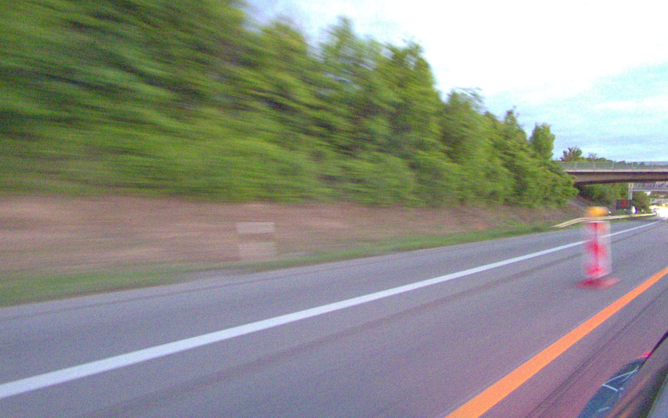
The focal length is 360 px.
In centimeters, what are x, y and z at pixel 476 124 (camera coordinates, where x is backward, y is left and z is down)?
(-2903, -1133, -647)

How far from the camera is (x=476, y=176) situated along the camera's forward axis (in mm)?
26909

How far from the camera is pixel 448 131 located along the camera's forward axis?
29.9 metres

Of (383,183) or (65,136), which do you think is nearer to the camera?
(65,136)

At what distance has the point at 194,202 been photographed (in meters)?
12.7

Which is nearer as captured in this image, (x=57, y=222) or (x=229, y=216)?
(x=57, y=222)

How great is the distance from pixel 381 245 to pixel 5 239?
11074mm

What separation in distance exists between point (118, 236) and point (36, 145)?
433 cm

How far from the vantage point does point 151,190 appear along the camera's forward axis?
12.2 meters

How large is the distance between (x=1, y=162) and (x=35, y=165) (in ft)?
3.55

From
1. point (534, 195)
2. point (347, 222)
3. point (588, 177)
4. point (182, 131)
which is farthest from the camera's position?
point (588, 177)

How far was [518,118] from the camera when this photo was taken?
129 feet

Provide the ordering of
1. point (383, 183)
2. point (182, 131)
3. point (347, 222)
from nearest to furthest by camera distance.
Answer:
point (182, 131)
point (347, 222)
point (383, 183)

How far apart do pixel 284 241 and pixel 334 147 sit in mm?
8568

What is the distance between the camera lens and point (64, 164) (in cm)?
1061

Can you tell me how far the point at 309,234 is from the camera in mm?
14233

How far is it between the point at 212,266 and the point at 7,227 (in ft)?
16.6

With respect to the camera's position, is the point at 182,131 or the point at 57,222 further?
the point at 182,131

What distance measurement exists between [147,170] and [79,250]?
3.69 meters

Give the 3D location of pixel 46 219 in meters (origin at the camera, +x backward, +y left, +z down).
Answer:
(-9.30, 7.57, 0.26)

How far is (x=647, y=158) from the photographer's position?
54674 millimetres

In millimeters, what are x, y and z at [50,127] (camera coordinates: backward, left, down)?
(-11085, 8906, -2448)

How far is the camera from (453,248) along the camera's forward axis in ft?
43.8
